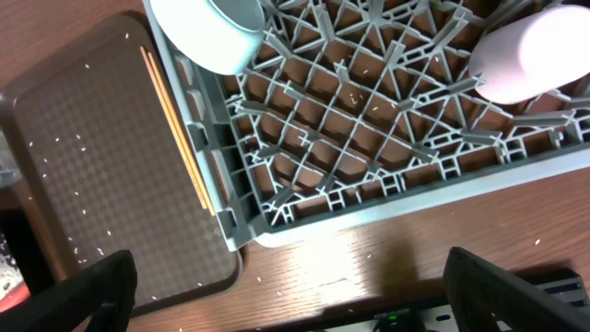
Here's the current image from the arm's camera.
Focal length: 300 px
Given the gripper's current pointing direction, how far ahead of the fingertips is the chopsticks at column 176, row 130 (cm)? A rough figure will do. 32 centimetres
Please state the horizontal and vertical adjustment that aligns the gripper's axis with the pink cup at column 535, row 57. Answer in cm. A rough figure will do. right: 18 centimetres; up: 5 centimetres
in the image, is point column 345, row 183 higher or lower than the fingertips higher
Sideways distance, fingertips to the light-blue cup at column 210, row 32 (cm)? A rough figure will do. left: 8 centimetres
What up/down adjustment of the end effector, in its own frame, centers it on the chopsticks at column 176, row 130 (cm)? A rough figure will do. down: 6 centimetres
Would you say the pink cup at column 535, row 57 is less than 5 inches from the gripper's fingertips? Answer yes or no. no
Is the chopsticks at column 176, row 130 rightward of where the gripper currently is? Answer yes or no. no
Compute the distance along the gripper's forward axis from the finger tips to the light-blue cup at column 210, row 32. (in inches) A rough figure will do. 9 inches
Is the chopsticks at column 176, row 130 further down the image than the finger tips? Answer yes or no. no
